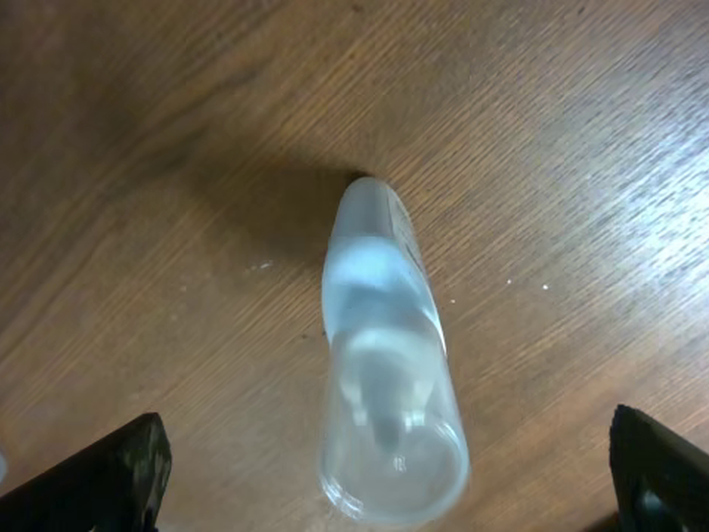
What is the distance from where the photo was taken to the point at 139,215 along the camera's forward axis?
22.4cm

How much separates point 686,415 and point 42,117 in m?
0.351

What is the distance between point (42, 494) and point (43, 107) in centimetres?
19.7

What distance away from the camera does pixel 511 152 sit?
0.677ft

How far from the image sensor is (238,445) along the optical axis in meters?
0.272

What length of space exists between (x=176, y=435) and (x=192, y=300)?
8.6 cm

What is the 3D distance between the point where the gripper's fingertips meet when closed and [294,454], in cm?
19.5

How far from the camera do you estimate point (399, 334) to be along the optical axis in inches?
4.62

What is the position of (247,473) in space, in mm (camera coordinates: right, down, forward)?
(-61, 120, 279)

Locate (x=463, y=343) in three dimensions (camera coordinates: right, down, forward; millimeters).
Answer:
(55, 39, 242)

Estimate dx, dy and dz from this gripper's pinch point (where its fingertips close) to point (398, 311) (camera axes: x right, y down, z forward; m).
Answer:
(0.008, -0.023, 0.026)

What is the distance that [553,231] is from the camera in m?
0.218

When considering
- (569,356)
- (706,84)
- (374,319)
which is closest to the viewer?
(374,319)

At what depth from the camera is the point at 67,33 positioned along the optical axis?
0.648 ft

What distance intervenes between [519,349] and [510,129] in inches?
4.32

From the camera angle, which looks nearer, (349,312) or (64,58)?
(349,312)

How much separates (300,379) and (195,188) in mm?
110

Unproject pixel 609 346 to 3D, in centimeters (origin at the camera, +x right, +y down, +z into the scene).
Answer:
(13.0, 4.1, 23.9)

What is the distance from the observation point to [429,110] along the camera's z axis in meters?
0.202

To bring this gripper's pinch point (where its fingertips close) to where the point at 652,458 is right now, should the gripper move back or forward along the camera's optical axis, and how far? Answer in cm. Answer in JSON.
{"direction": "back", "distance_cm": 2.0}

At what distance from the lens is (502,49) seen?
0.192 metres

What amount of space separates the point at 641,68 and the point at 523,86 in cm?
4.9

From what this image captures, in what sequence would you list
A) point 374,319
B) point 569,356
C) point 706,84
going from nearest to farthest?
1. point 374,319
2. point 706,84
3. point 569,356

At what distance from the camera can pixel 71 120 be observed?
210 mm

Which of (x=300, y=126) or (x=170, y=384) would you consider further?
(x=170, y=384)

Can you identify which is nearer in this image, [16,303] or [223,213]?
[223,213]

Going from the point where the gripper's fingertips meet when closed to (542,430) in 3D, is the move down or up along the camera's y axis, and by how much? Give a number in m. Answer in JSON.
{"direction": "down", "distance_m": 0.056}
